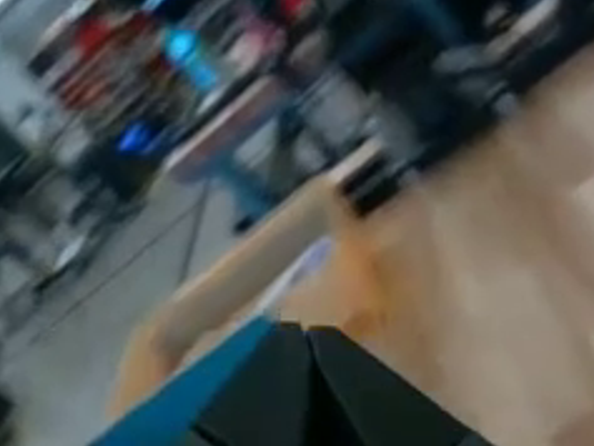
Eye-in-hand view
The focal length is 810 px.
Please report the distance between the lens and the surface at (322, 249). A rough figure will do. approximately 0.72 m
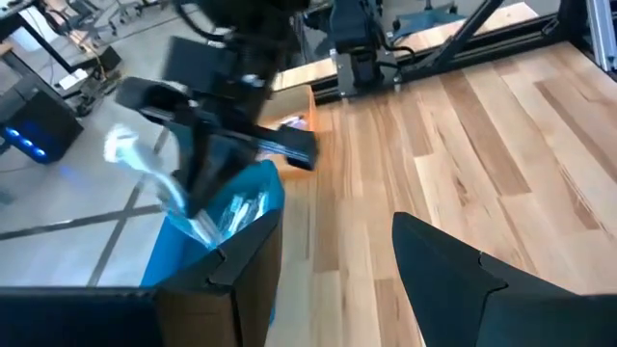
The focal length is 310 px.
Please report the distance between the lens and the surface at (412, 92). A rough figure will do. approximately 0.62 m
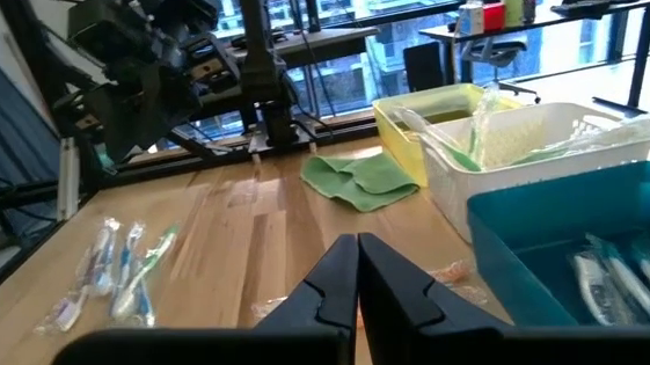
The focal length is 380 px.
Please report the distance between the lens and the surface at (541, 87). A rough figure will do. approximately 3.52 m
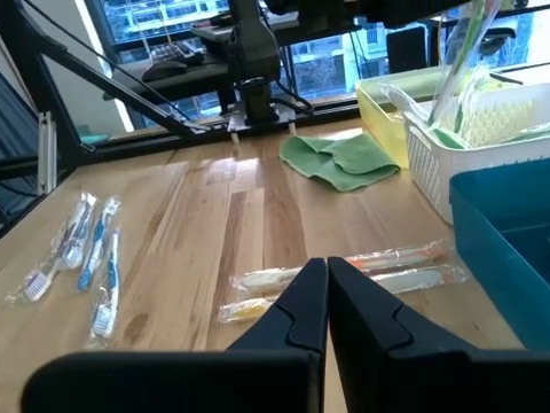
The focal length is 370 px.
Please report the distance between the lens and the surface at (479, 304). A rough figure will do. approximately 0.27 m
